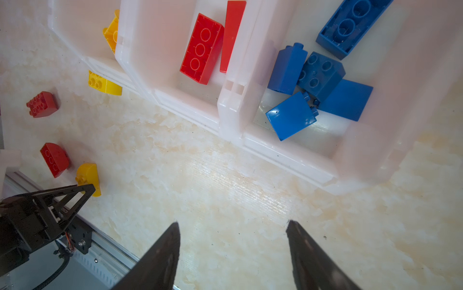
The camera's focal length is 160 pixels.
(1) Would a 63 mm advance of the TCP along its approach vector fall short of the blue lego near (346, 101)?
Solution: yes
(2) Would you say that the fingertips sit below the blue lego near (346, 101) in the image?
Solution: yes
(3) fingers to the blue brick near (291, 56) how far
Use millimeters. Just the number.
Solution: 145
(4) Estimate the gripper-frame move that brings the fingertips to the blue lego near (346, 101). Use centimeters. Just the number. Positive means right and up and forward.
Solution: +11.1, +4.7, +9.3
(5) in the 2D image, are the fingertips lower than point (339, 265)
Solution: no
